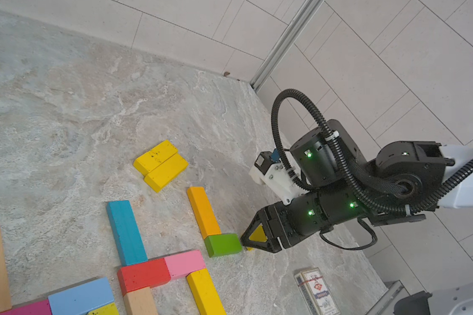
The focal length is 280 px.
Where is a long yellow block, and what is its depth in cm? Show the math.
Position in the image: (199, 201)
Edge pixels: (194, 186), (211, 235)
Span in pixels = sqrt((211 - 194)**2 + (235 - 186)**2) = 52 px
Physical span ~ 8.5 cm
Distance = focal length * physical span / span in pixels = 280 * 8.5 / 52 = 45.8 cm
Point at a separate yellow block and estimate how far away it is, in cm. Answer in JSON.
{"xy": [162, 174], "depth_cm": 46.2}
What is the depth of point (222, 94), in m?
0.778
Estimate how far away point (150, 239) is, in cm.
40.1
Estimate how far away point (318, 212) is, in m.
0.399
